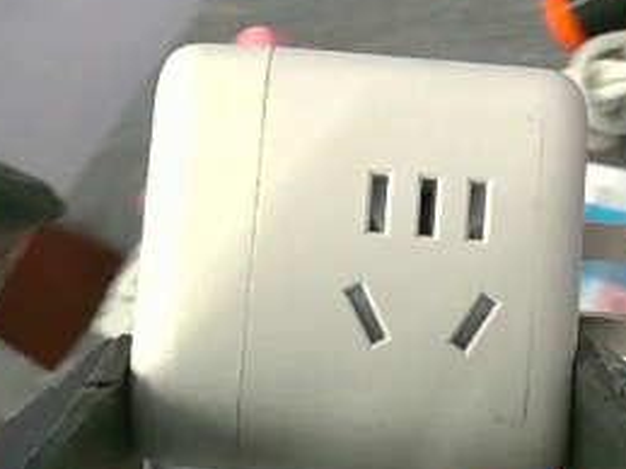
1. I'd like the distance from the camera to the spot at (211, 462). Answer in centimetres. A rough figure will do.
13
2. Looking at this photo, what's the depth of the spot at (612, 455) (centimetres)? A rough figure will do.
11
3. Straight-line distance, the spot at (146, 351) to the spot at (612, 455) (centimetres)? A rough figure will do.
6
